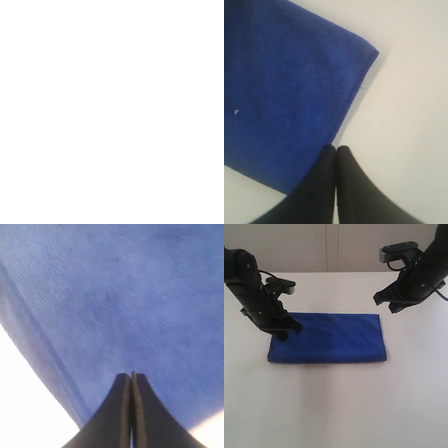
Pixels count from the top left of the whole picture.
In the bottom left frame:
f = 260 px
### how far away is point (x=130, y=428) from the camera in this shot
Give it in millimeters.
87 millimeters

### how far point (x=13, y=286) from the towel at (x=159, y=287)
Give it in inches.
3.3 inches

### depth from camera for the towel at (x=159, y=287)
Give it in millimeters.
154 millimeters

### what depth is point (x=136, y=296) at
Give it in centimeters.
15.4 centimeters

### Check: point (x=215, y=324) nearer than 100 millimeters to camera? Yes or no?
No

